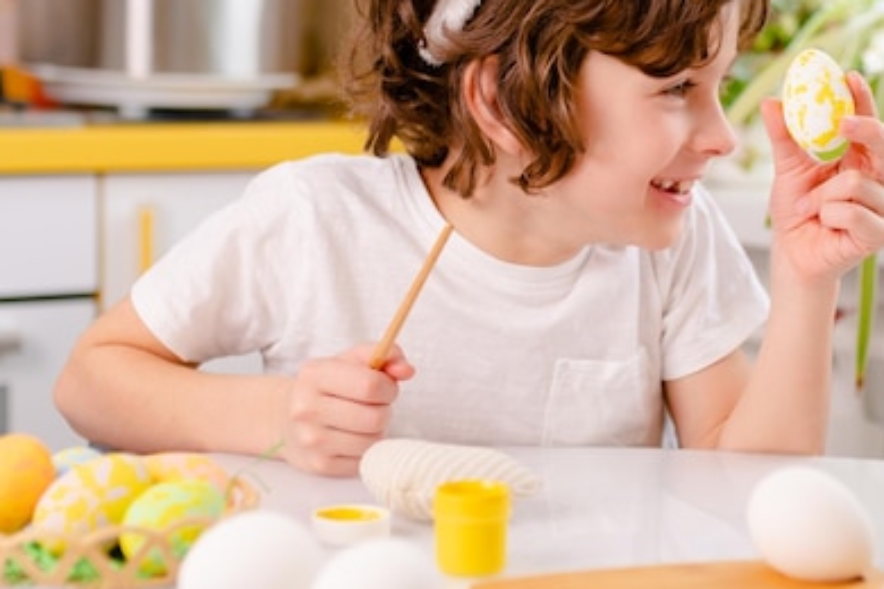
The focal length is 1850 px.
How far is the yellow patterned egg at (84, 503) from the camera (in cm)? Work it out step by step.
Endpoints: (30, 525), (149, 474)
True size ≈ 6.9 cm
Apparent size = sqrt((149 - 30)^2 + (525 - 474)^2) = 129 px
Depth = focal length * true size / apparent size = 1850 * 6.9 / 129 = 99.0 cm
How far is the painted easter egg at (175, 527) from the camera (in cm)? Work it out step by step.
Endpoints: (203, 480), (126, 562)
True size ≈ 5.9 cm
Apparent size = sqrt((203 - 126)^2 + (562 - 480)^2) = 112 px
Depth = focal length * true size / apparent size = 1850 * 5.9 / 112 = 97.5 cm
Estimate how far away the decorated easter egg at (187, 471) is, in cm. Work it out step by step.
Endpoints: (145, 464), (228, 473)
True size ≈ 4.7 cm
Apparent size = sqrt((228 - 145)^2 + (473 - 464)^2) = 83 px
Depth = focal length * true size / apparent size = 1850 * 4.7 / 83 = 104.8 cm
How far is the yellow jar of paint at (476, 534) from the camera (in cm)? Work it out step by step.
Endpoints: (471, 479), (471, 578)
True size ≈ 5.2 cm
Apparent size = 578 - 479 = 99 px
Depth = focal length * true size / apparent size = 1850 * 5.2 / 99 = 97.2 cm
